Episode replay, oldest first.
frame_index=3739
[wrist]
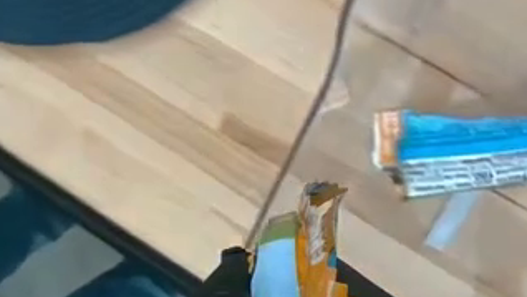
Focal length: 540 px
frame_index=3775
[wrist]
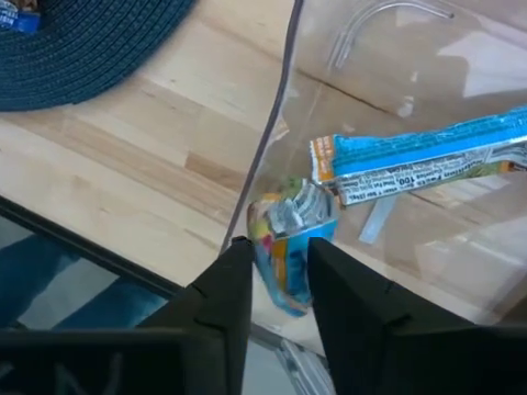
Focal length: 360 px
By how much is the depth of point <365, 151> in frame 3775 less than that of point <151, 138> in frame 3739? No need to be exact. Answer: 13cm
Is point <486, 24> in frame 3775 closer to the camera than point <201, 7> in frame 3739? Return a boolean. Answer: True
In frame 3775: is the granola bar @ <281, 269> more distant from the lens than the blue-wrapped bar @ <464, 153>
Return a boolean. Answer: False
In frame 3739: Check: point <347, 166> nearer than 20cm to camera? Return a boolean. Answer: False
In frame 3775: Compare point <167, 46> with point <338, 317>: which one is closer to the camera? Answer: Point <338, 317>
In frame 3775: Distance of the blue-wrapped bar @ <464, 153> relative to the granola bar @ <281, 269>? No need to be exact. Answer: 11cm
